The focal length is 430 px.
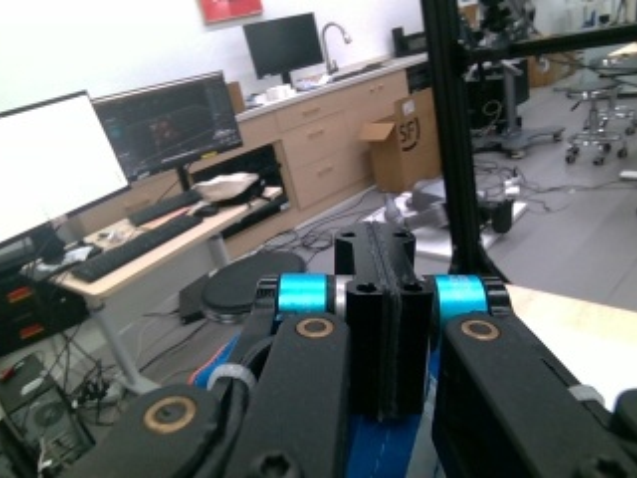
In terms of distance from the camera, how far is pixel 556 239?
2079mm

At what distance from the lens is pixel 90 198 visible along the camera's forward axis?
4.937 feet

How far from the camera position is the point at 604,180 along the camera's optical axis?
99.47 inches

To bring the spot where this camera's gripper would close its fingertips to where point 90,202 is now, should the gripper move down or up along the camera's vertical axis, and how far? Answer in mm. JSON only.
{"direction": "up", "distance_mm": 135}

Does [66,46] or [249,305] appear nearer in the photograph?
[249,305]

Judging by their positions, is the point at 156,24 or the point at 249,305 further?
the point at 156,24

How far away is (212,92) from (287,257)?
910mm

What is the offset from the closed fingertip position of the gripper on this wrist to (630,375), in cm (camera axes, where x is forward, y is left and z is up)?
(43.9, -39.6, -17.1)

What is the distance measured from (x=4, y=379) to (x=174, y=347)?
66.4cm

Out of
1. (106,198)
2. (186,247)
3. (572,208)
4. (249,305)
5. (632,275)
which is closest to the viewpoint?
(249,305)

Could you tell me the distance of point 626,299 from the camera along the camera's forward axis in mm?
1582

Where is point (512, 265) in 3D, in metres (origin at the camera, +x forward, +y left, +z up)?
(1.973, -0.898, -0.124)

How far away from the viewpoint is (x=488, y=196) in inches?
94.25

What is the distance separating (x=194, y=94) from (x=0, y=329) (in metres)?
1.68

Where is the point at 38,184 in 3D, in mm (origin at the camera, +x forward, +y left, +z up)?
(1385, 888, 174)

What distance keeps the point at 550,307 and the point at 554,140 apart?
3159 millimetres

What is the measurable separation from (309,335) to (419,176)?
3.17 meters

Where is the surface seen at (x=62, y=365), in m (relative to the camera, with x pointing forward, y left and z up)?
(2.140, 1.256, -0.622)

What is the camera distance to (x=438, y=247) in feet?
7.30

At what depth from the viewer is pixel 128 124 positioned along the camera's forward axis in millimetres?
1652

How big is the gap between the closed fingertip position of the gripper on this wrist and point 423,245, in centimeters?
224.6

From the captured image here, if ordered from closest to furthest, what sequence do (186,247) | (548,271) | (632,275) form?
(186,247), (632,275), (548,271)

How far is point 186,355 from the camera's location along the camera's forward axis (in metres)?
1.95

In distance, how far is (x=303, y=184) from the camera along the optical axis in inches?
119.52

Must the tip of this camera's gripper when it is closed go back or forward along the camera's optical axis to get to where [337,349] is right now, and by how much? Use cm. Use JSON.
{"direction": "back", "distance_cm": 4.9}

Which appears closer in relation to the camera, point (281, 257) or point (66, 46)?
point (281, 257)

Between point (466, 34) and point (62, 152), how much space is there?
1329mm
